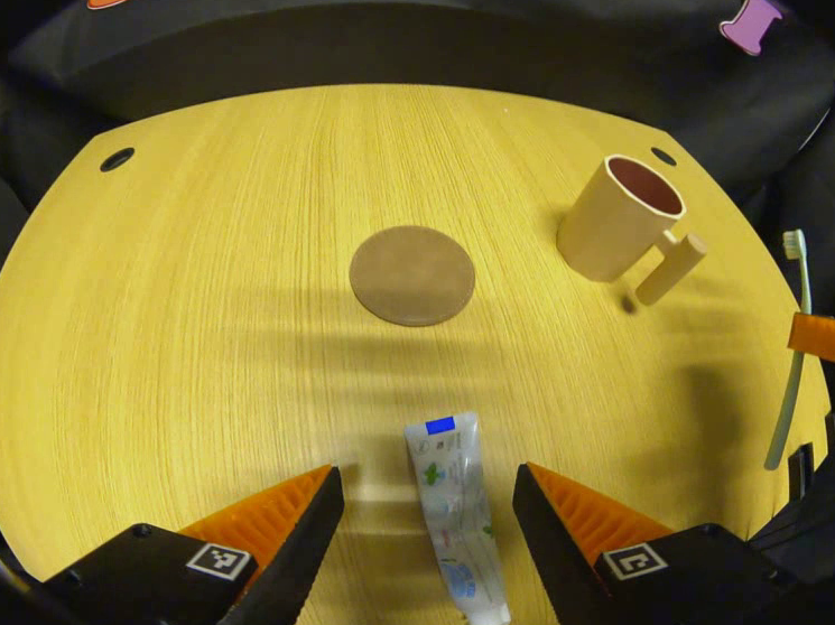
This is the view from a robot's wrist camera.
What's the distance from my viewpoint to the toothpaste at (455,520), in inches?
6.7

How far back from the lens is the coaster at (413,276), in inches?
9.6

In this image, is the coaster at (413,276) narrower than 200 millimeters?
Yes

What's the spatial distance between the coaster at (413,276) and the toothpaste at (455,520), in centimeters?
17.9

